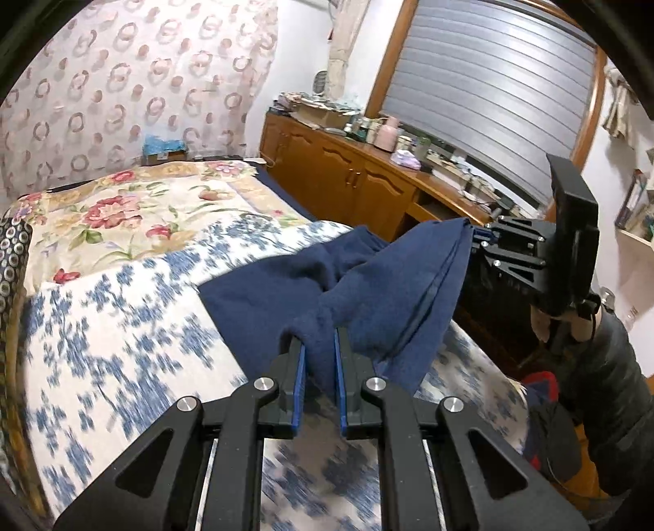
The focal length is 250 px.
Input: Estimate depth: pixel column 400, row 447. In m, please.
Output: 0.05 metres
Input: distance from camera to pixel column 236, row 114? In m, please.
Output: 1.60 metres
Input: What's the spatial distance between pixel column 298, row 108 and pixel column 236, row 114? In m, please.
Output: 0.50 metres
Input: So how far away from us is pixel column 218, row 393 in this picture? In m, please.
Output: 0.19 metres
Input: As seen in the photo, which lies farther from the camera: pixel column 163, row 103 or pixel column 164, row 331?
Output: pixel column 163, row 103
